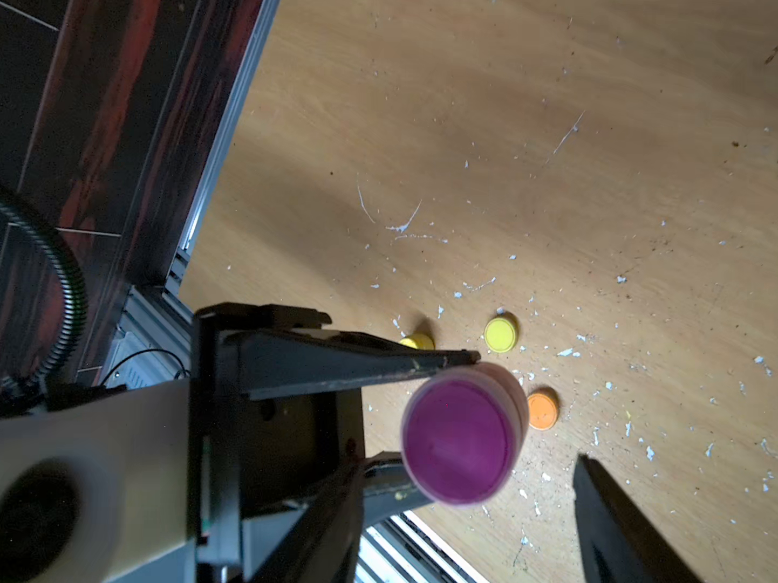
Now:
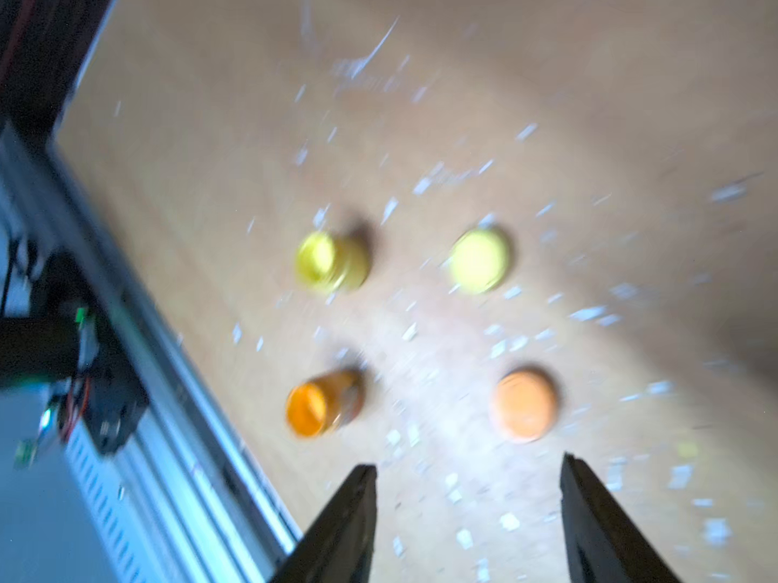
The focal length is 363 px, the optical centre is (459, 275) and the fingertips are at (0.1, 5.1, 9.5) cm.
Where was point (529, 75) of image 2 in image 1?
[508, 225]
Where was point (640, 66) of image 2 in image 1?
[567, 215]
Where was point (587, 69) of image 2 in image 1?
[540, 219]
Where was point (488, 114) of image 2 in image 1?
[489, 249]
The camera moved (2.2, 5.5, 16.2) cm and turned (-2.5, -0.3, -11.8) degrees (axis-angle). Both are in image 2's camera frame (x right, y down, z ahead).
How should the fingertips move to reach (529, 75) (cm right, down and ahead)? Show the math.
Same point in image 1: (508, 225)
Lens distortion: small
Without the rotation = (508, 225) rotated by (2.5, 0.3, 11.8) degrees = (521, 220)
Disparity in y = 220 - 75 = 145 px
Pixels from centre = 220 - 275 = -55 px
Depth = (focal length × move down - pixels from centre × move ahead) / disparity = (363 × 5.5 - (-55) × 16.2) / 145 = (1996.5 - (-891)) / 145 = 2887.5 / 145 = 19.9 cm
Right of the camera ≈ 3.9 cm
Down from the camera ≈ -10.2 cm
Offset = (right, down, depth) - fingertips = (3.9, -10.2, 19.9) - (0.1, 5.1, 9.5) = (3.8, -15.3, 10.4) cm
Between the fingers? no
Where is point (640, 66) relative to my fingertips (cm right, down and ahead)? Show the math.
Same point in image 1: (567, 215)
Lens distortion: small
Without the rotation = (567, 215) rotated by (2.5, 0.3, 11.8) degrees = (582, 222)
Disparity in y = 222 - 66 = 156 px
Pixels from centre = 222 - 275 = -53 px
Depth = (focal length × move down - pixels from centre × move ahead) / disparity = (363 × 5.5 - (-53) × 16.2) / 156 = (1996.5 - (-858.6)) / 156 = 2855.1 / 156 = 18.3 cm
Right of the camera ≈ 9.2 cm
Down from the camera ≈ -9.9 cm
Offset = (right, down, depth) - fingertips = (9.2, -9.9, 18.3) - (0.1, 5.1, 9.5) = (9.1, -15.0, 8.8) cm
Between the fingers? no
